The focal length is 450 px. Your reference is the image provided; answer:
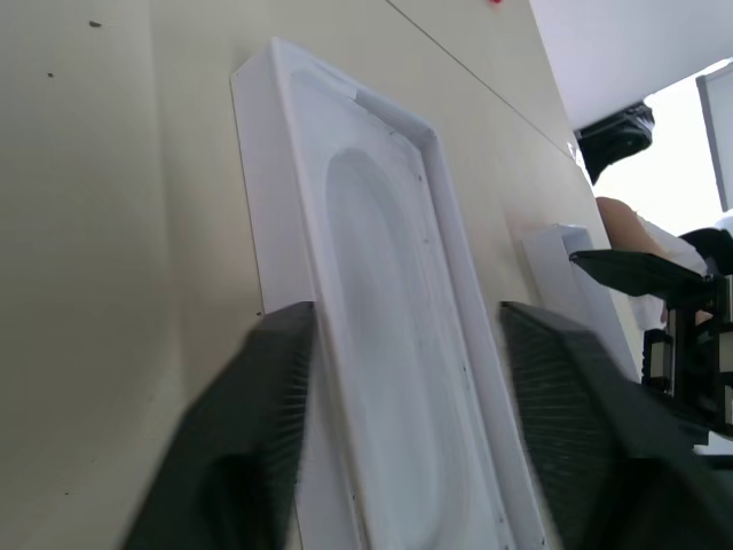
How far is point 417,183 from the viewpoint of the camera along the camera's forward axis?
0.184 meters

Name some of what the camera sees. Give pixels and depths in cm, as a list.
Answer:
- box (259, 195): 12.2 cm

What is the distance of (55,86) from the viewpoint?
9.4cm

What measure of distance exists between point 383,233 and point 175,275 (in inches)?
3.18

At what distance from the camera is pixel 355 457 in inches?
3.83

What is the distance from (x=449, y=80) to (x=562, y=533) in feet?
0.903

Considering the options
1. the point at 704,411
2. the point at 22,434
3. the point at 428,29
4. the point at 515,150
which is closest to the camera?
the point at 22,434

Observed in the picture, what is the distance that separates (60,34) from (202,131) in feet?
0.116

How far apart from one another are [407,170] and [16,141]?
127mm

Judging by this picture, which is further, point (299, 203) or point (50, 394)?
point (299, 203)

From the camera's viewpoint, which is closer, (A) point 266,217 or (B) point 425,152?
(A) point 266,217

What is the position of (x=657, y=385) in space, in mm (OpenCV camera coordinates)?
(154, 57, 236)

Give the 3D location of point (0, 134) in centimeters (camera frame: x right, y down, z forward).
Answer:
(-6.8, -2.7, 8.3)

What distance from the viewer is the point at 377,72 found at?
0.214m

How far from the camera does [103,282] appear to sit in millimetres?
89

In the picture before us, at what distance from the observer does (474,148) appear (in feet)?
0.950

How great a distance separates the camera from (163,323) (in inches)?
3.79

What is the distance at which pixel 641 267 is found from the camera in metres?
0.222
